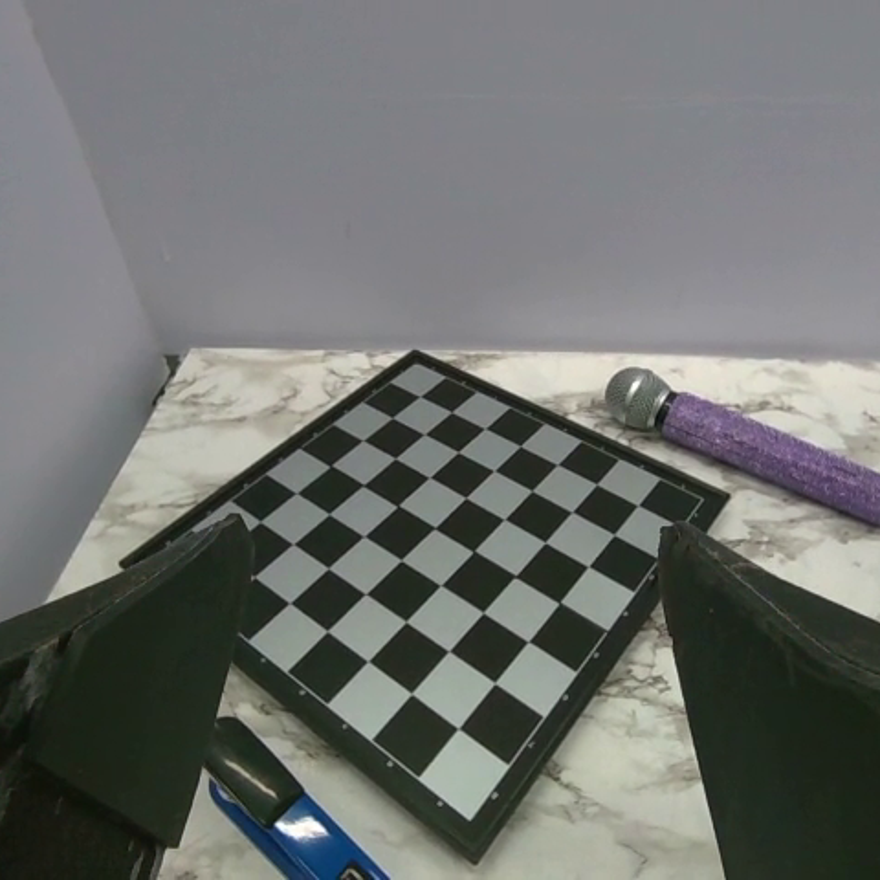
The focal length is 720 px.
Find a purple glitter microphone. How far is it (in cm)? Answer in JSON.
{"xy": [638, 398], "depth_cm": 59.7}
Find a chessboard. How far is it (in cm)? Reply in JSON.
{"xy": [455, 539], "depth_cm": 51.3}
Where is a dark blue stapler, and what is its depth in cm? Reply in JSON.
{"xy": [255, 789], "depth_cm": 35.6}
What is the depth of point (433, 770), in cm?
39.5
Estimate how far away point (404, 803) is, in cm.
38.3
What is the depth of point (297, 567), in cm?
49.7
